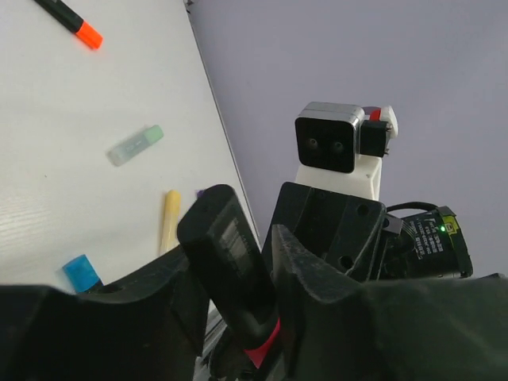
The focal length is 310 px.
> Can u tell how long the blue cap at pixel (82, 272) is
3.5 cm
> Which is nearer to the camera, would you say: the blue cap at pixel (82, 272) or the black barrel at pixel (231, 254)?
The black barrel
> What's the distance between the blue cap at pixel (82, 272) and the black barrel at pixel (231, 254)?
29.1 cm
